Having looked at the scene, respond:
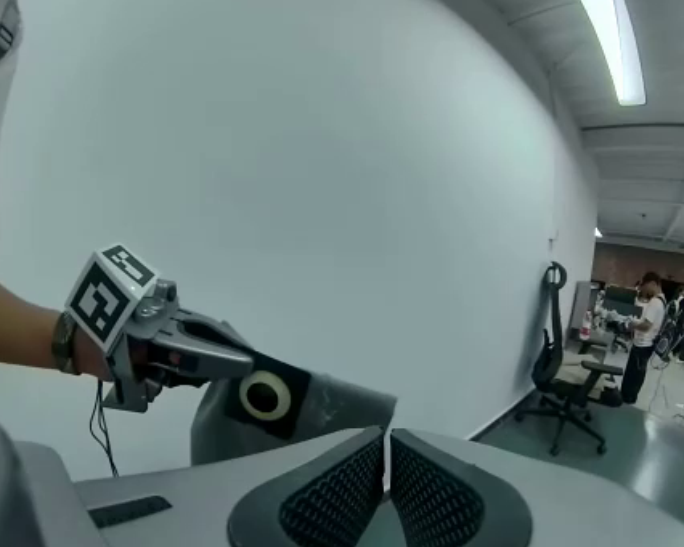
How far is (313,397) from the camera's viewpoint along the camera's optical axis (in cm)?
23.2

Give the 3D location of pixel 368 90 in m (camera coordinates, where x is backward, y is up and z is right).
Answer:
(-0.594, 0.502, 0.052)

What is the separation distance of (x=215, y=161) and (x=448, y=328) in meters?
0.868

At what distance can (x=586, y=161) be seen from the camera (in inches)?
62.24

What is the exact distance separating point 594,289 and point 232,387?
3036 millimetres

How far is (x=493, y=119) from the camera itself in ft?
2.742

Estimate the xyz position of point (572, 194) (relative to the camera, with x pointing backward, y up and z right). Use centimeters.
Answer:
(-139.0, 71.0, 178.7)

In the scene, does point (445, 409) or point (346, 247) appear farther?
point (445, 409)

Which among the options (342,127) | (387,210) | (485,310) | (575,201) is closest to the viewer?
(342,127)

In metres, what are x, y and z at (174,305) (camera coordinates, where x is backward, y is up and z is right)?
(-0.259, -0.031, -0.193)

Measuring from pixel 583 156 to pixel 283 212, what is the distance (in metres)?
2.724

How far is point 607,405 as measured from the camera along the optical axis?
2.312 feet

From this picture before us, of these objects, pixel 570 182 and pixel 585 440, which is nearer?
pixel 585 440

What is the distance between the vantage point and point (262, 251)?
0.539 m

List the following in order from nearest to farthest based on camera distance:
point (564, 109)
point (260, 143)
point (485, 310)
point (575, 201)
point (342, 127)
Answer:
1. point (260, 143)
2. point (342, 127)
3. point (485, 310)
4. point (564, 109)
5. point (575, 201)

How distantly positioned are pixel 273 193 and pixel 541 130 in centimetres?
156.5

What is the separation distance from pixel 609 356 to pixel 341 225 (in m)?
3.070

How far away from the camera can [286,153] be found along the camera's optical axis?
1.758ft

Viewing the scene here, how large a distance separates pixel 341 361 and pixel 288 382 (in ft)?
1.426

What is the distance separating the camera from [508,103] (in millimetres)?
879

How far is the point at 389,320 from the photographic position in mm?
707

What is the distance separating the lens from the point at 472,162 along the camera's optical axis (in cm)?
79.9

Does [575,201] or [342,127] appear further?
[575,201]
